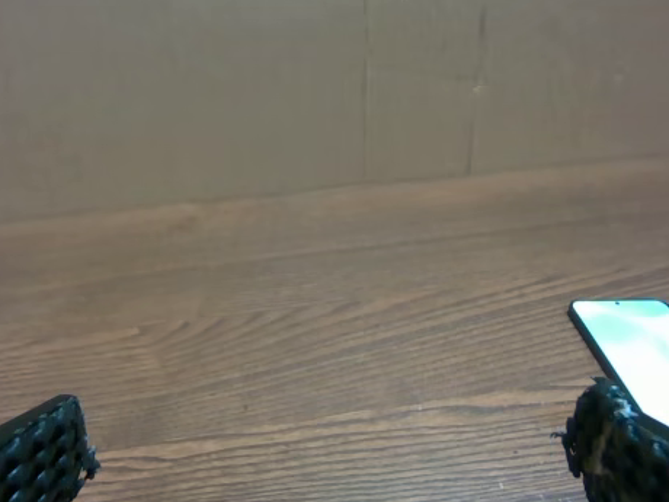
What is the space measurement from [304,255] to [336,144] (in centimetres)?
19.3

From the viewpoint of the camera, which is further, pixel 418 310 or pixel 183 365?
pixel 418 310

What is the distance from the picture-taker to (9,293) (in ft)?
1.410

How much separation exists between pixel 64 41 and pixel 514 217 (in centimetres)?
52.8

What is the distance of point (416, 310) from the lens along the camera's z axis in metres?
0.392

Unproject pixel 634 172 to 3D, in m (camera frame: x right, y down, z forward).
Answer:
(0.401, -0.105, 0.641)

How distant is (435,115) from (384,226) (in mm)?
185

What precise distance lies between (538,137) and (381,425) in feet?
1.667

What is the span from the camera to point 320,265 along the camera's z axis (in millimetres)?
458

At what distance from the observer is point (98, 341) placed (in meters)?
0.368

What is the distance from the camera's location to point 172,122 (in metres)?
0.556

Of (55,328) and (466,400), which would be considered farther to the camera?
(55,328)

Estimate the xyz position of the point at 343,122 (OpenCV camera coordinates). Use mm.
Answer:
(11, -160, 594)

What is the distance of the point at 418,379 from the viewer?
32.6 cm

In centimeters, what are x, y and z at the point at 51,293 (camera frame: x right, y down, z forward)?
(-26.3, 3.9, 42.8)

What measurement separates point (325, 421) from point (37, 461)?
23.7 cm

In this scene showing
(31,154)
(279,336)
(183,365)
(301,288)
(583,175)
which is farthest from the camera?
(583,175)

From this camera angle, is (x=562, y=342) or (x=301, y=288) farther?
(x=301, y=288)

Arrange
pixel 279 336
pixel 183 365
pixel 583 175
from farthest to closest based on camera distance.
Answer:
pixel 583 175 → pixel 279 336 → pixel 183 365

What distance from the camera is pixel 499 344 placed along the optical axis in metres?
0.354

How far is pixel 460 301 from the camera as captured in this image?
15.77 inches

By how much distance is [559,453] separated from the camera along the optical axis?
0.896 feet

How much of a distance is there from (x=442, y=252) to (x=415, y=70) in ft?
0.807
